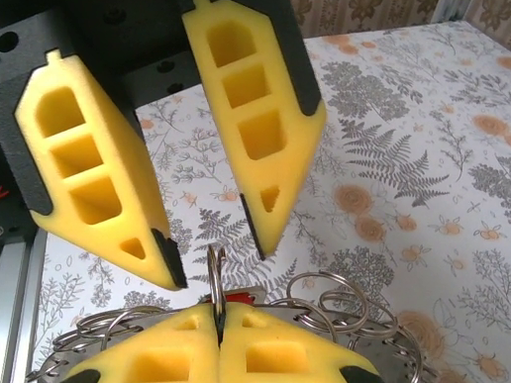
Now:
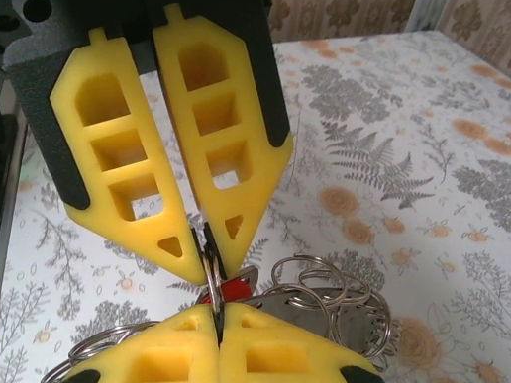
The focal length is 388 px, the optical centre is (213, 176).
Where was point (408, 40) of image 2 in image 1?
[433, 32]
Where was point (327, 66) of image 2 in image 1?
[347, 63]
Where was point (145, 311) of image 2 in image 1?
[168, 300]
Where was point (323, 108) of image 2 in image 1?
[341, 105]
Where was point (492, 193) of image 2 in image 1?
[509, 191]
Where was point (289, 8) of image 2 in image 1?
[311, 3]
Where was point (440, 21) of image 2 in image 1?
[468, 10]
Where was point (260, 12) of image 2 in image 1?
moved
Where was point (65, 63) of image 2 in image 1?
moved
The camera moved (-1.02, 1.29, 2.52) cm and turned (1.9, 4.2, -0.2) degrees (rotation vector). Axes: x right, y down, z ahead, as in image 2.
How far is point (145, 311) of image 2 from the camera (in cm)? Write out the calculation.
Match in image 1: (168, 300)
Lens distortion: small
Corrected for the turn = (168, 300) rotated by (-1.9, -4.2, 0.2) degrees = (138, 316)
Disparity in x = 138 - 145 = -7 px, too small to triangulate
Depth ~ 30.7 cm
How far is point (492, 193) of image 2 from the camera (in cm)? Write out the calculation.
Match in image 1: (509, 191)
Lens distortion: small
Corrected for the turn = (509, 191) rotated by (-1.9, -4.2, 0.2) degrees = (467, 204)
Disparity in x = 467 - 492 = -25 px
Pixels from centre = 467 - 213 = 254 px
Depth = (focal length * move right - pixels from centre * move ahead) / disparity = (388 * (-1.02) - 254 * 2.52) / (-25) = (-395.76 - 640.08) / (-25) = -1035.84 / (-25) = 41.4 cm
